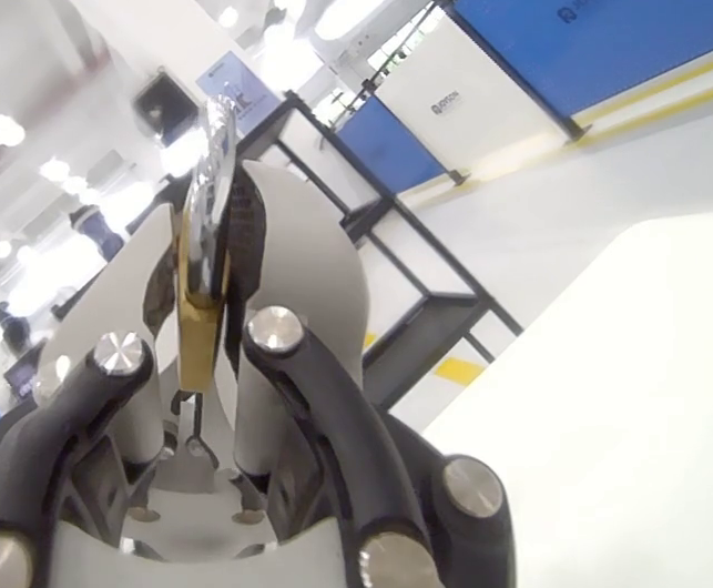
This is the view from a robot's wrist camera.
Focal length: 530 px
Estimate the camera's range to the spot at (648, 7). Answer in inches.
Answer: Its depth is about 91.9 in.
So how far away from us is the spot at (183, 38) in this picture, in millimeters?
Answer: 2418 mm.
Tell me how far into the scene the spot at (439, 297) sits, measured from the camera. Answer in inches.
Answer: 64.8 in or so.
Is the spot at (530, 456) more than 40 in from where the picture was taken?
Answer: No.
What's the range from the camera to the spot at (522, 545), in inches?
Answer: 18.0 in or so.
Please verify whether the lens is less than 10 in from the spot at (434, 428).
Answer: No.
